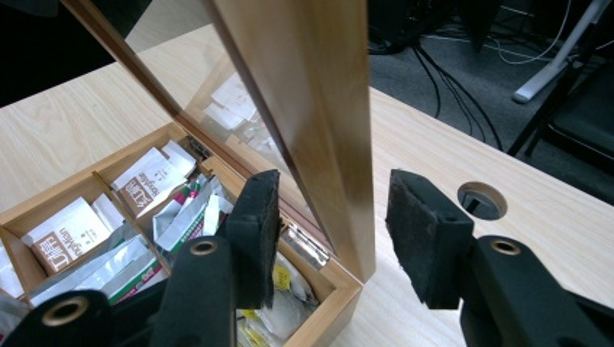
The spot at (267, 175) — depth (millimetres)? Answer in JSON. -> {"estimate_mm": 99}
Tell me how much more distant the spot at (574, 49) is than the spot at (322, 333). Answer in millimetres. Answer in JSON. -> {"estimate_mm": 1310}
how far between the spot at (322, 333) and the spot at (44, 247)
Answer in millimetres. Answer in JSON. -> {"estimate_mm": 220}
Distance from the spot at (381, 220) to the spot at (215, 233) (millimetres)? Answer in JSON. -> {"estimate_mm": 170}
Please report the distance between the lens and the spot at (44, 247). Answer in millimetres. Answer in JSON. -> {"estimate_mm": 239}
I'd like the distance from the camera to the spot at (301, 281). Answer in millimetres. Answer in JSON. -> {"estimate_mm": 218}
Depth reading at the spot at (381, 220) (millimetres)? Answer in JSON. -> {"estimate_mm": 314}
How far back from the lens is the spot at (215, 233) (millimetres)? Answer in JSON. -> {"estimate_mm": 215}
